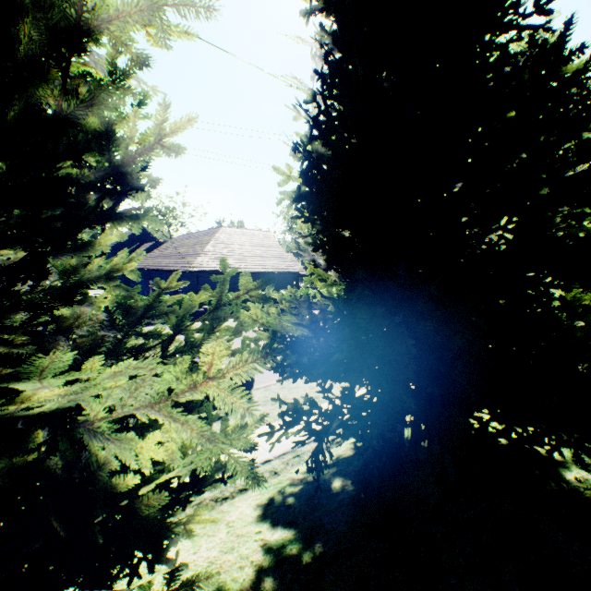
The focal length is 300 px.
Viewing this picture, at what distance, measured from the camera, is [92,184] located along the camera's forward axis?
1855 mm

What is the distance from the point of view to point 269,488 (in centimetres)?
503

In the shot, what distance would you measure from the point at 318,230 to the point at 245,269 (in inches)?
844

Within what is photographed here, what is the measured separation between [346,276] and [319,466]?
2840 millimetres

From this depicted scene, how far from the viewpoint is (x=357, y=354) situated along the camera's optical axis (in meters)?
3.81

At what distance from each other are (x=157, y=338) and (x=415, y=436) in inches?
135

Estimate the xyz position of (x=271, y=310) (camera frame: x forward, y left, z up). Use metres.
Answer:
(5.14, 0.41, -0.26)

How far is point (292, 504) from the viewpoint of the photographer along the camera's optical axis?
438cm

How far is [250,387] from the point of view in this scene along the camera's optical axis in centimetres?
854

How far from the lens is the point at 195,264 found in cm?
2342

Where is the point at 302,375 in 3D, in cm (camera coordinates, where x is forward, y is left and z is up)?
(449, -11, -121)

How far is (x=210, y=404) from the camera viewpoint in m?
2.43

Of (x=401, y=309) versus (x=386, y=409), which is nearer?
(x=401, y=309)

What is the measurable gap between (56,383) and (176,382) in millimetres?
430

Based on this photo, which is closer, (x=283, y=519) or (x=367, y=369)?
(x=367, y=369)

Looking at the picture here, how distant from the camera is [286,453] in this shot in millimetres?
5969

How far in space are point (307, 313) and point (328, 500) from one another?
9.30 ft

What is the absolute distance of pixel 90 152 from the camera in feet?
7.37

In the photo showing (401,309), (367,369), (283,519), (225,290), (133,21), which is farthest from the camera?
(283,519)

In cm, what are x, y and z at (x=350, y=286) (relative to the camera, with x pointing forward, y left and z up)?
(535, -99, 16)

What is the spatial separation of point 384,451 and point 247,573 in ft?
7.59

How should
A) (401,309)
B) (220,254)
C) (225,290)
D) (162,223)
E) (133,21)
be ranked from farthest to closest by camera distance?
(220,254) > (401,309) > (162,223) > (225,290) > (133,21)

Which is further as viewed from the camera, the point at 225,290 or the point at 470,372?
the point at 470,372
